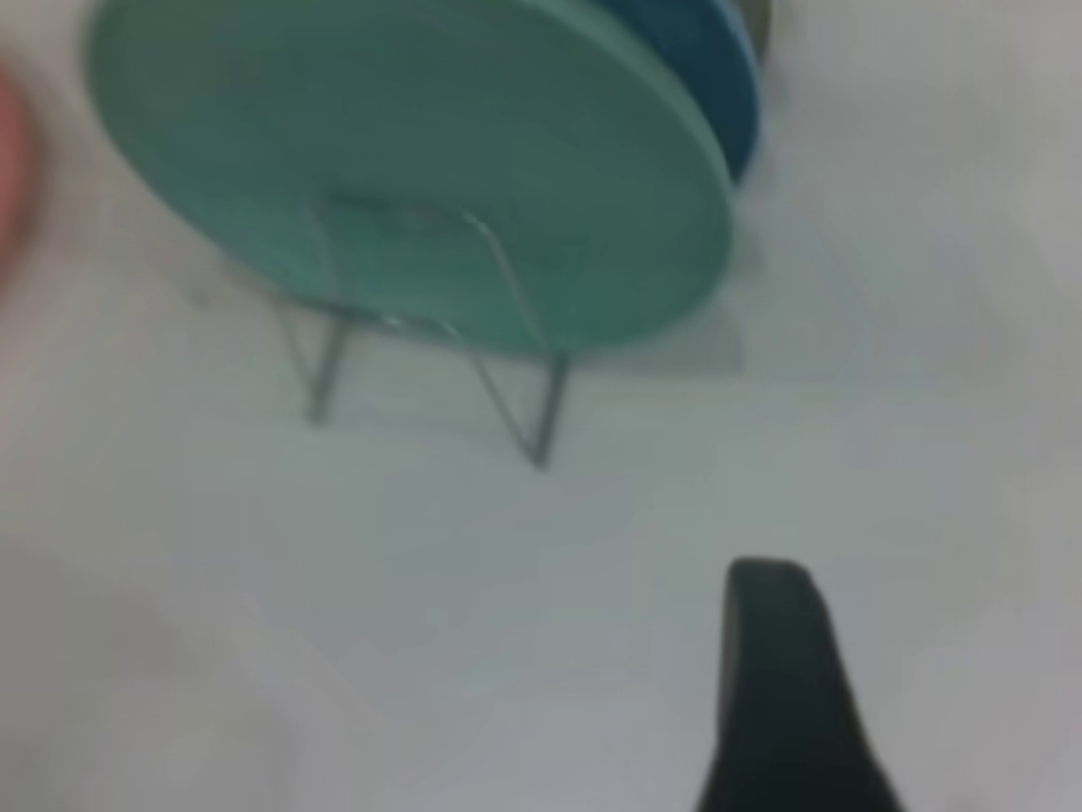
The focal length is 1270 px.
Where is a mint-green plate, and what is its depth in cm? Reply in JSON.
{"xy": [311, 72], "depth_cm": 34.5}
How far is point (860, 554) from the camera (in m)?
0.417
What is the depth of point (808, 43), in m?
0.507
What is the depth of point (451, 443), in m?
0.449
